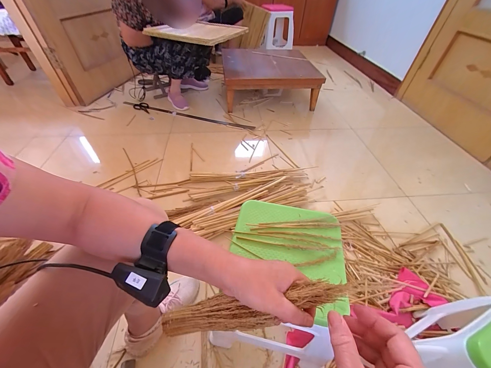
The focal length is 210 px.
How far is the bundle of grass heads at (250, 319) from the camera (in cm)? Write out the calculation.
Endpoints: (161, 323), (346, 295)
Real size ≈ 25.4 cm
Size in the image = √((346 − 161)² + (323 − 295)²) = 187 px
Depth = focal length × real size / size in the image = 210 × 25.4 / 187 = 28.5 cm
